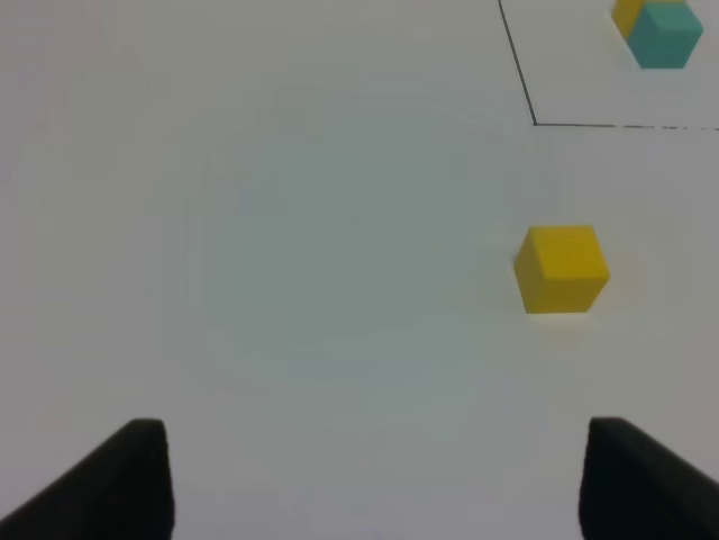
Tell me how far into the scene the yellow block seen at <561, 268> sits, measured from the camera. 14.0 inches.
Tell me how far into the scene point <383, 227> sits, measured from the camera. 15.7 inches.
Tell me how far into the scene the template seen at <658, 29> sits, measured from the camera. 19.5 inches.
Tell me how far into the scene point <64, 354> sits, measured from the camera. 13.1 inches.
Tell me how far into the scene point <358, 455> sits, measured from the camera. 12.3 inches.
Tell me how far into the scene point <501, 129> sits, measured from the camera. 18.2 inches.
